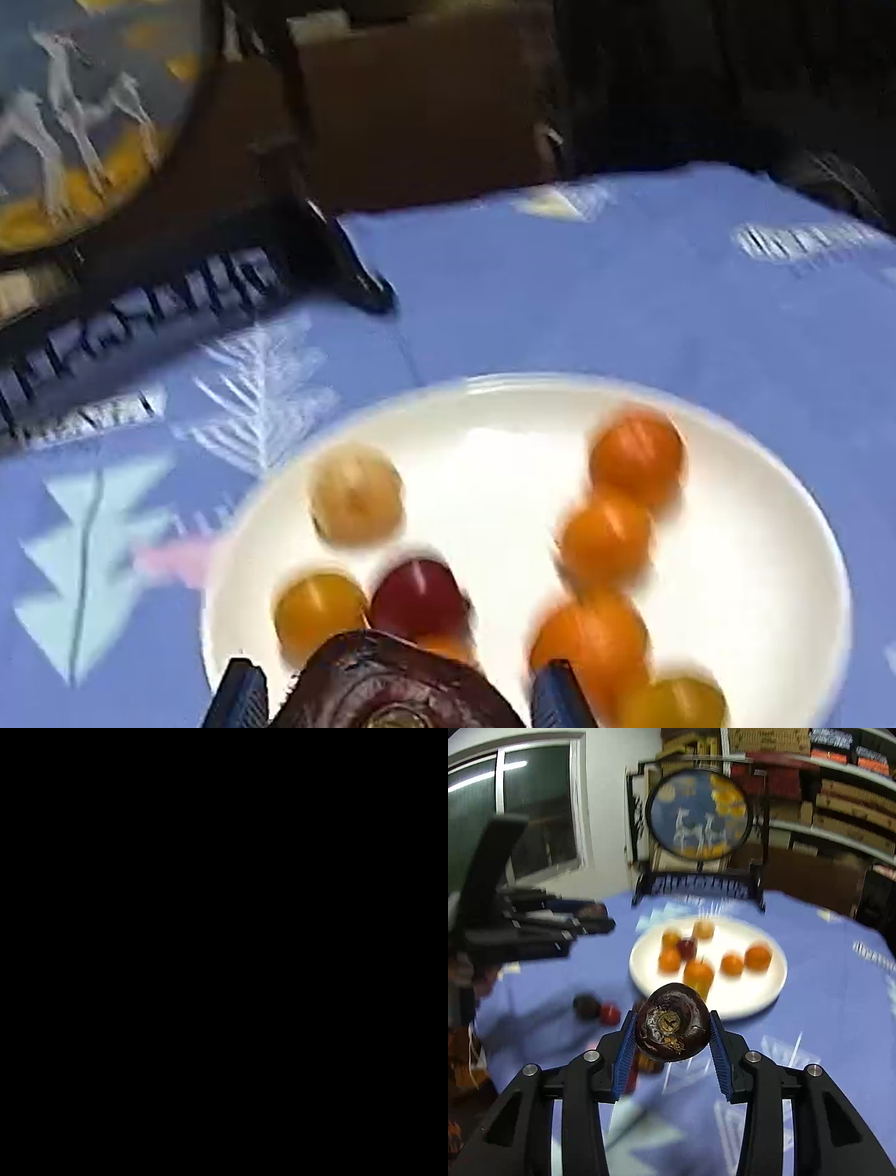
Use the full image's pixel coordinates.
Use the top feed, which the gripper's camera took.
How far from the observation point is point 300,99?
0.553 m

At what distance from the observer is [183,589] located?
1.112 feet

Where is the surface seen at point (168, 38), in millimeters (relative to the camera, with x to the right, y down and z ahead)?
(-182, -227, 467)

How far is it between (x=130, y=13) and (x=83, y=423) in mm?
283

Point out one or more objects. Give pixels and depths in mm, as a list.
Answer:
- white plate [773,543]: 301 mm

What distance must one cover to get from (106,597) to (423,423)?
0.182m

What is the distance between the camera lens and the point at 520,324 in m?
0.529

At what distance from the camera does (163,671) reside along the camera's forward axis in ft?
0.973

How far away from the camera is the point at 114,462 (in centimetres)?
44.2

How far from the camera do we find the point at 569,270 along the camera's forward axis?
592 millimetres

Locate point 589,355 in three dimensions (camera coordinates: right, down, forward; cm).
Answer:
(8.9, -0.7, 48.3)

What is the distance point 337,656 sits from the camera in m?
0.106

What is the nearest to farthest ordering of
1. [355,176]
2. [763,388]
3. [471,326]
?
[763,388], [471,326], [355,176]

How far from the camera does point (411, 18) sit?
1205mm

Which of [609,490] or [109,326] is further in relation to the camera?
[109,326]

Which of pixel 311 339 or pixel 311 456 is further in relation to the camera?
pixel 311 339

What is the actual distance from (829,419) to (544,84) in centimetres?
98.4

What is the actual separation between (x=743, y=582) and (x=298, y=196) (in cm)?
42.1
